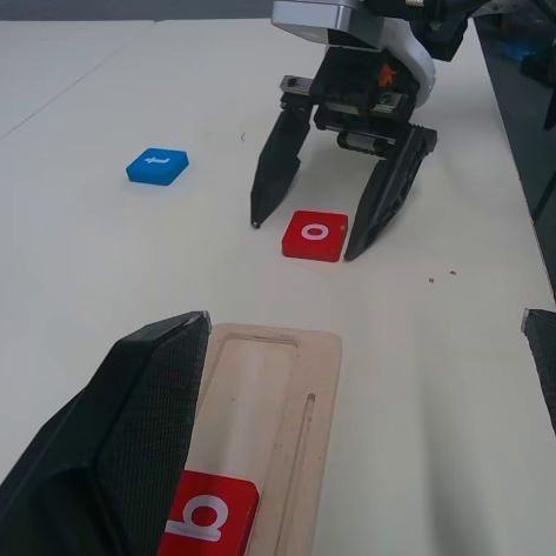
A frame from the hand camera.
- Toward the red block at pixel (315, 234): must the blue block at pixel (159, 167) shift left or right in the frame?
A. left
B. right
- B
- in the picture, is the blue block at pixel (159, 167) down or up relative to the wooden tray at pixel (266, 400)?
A. down
B. up
- B
- From what you can see on screen, is the wooden tray at pixel (266, 400) up or down from the red block at pixel (315, 234)?
A. up
B. down
- B
